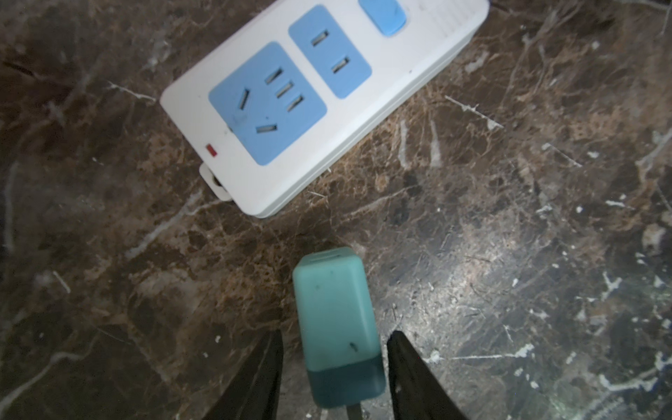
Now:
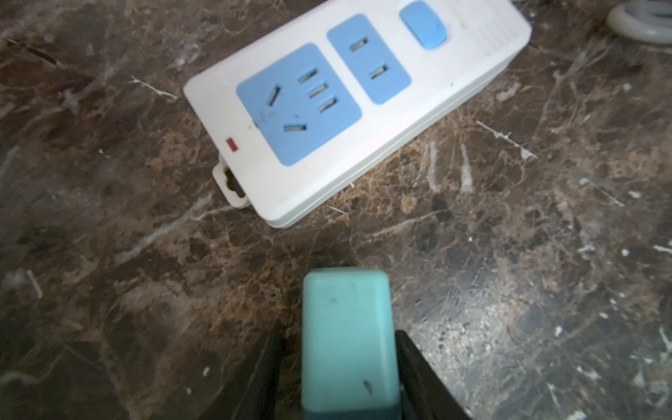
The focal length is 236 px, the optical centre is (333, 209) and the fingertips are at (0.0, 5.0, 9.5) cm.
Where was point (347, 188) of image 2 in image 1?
[324, 173]
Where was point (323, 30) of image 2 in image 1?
[285, 26]
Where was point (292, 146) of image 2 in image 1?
[266, 146]
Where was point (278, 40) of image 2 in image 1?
[243, 41]
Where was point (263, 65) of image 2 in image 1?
[231, 70]
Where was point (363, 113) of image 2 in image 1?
[328, 108]
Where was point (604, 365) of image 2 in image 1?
[553, 306]
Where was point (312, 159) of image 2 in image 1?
[285, 156]
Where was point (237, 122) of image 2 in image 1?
[213, 128]
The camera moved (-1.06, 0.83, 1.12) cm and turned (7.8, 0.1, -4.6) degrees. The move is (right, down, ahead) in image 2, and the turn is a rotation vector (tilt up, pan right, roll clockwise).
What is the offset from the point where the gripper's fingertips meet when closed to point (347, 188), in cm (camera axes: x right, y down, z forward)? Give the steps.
In image 1: (324, 173)
Lens distortion: small
With the camera's turn undone = (324, 173) rotated by (-7.8, -0.1, 4.6) degrees = (325, 205)
Shift in x = 325 - 347 = -22 px
Pixels from centre = 325 - 333 = -8 px
Depth = (focal length · move right - pixels from centre · move ahead) / shift = (236 · (-1.06) - (-8) · 1.12) / (-22) = (-250.16 - (-8.96)) / (-22) = -241.2 / (-22) = 11.0 cm
Right of the camera = (x - centre x) · depth / focal length = (347 - 333) · 11.0 / 236 = 0.7 cm
Down from the camera = (y - centre y) · depth / focal length = (188 - 209) · 11.0 / 236 = -1.0 cm
From the fingertips = (right, down, depth) - fingertips = (0.7, -1.0, 11.0) - (0.0, 5.0, 9.5) = (0.7, -6.0, 1.5) cm
Between the fingers? no
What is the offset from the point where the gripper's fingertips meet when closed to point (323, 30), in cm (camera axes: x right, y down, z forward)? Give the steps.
In image 1: (285, 26)
Lens distortion: small
With the camera's turn undone = (285, 26) rotated by (-7.8, -0.1, 4.6) degrees = (301, 70)
Shift in y = 70 - 30 = 40 px
Pixels from centre = 70 - 209 = -139 px
Depth = (focal length · move down - pixels from centre · move ahead) / shift = (236 · 0.83 - (-139) · 1.12) / 40 = (195.88 - (-155.68)) / 40 = 351.56 / 40 = 8.8 cm
Right of the camera ≈ -0.3 cm
Down from the camera ≈ -6.3 cm
From the fingertips = (right, down, depth) - fingertips = (-0.3, -6.3, 8.8) - (0.0, 5.0, 9.5) = (-0.3, -11.3, -0.7) cm
Between the fingers? no
